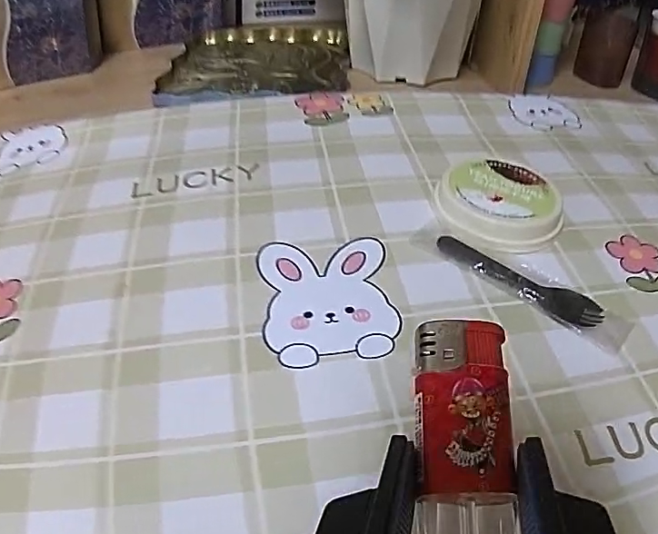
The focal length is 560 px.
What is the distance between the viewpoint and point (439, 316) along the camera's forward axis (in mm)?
289

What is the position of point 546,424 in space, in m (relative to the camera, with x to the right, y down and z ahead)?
(0.098, 0.073, 0.236)

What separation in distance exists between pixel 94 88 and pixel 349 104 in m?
0.329

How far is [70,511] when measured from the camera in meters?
0.206

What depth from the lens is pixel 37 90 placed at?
605mm

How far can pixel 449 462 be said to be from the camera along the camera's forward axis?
11.7cm

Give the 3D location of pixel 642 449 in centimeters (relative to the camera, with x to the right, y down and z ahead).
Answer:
(14.4, 8.6, 22.2)

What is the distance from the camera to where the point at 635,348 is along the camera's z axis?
0.270m

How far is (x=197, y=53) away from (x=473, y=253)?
1.570 ft

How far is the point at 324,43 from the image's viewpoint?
672mm

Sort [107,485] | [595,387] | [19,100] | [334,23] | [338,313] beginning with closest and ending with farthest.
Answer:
1. [107,485]
2. [595,387]
3. [338,313]
4. [19,100]
5. [334,23]

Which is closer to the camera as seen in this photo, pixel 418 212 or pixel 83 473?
pixel 83 473

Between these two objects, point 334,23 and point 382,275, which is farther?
point 334,23

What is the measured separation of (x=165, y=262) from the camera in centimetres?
32.0

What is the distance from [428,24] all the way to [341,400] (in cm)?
41.8

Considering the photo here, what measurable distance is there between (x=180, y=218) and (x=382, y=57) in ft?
1.037

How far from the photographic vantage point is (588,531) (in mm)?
79

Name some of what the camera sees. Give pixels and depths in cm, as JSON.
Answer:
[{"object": "lighter", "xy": [464, 430], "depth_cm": 12.0}]
